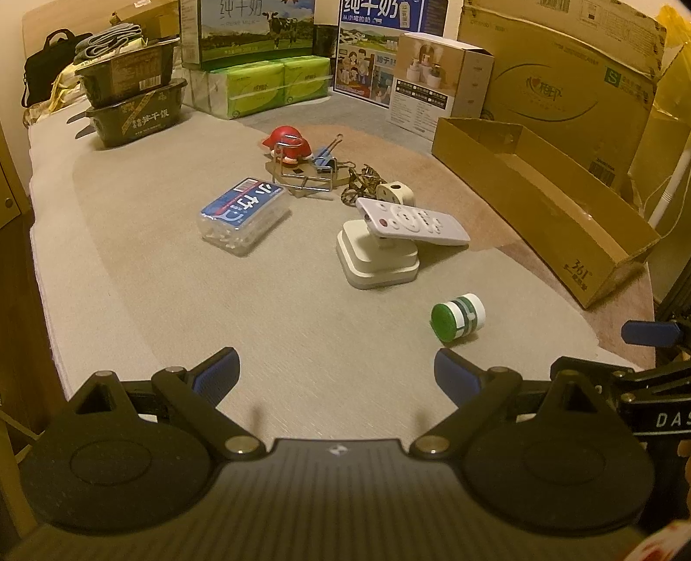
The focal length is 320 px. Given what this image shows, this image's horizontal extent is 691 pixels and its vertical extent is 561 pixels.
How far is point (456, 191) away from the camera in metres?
0.403

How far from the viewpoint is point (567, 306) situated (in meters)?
0.279

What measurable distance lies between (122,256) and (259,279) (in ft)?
0.497

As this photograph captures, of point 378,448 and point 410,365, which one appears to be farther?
point 410,365

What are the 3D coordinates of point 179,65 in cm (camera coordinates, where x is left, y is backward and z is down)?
(35.3, -51.0, -45.7)

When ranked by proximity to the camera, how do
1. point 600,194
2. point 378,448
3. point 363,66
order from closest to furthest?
1. point 378,448
2. point 600,194
3. point 363,66

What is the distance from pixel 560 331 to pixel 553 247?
0.100m

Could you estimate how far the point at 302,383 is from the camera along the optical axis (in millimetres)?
208

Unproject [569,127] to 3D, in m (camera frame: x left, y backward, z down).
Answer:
(-0.407, -0.433, -0.271)

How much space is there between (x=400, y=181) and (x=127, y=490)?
41.6 centimetres

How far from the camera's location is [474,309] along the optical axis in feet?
0.748

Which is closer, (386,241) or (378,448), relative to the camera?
(378,448)

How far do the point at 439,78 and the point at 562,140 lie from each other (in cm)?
25.8

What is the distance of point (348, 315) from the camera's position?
0.824 ft

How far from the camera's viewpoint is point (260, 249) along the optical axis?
29.2cm

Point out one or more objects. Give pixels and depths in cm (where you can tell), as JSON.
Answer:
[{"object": "red toy", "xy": [287, 142], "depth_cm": 37.7}, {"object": "blue binder clip", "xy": [324, 155], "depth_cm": 38.6}, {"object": "white plug", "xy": [394, 195]}, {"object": "blue label", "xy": [243, 214], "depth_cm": 27.6}, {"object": "wire rack", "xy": [302, 171]}]

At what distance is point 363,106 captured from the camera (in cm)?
62.3

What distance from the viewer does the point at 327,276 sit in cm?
27.7
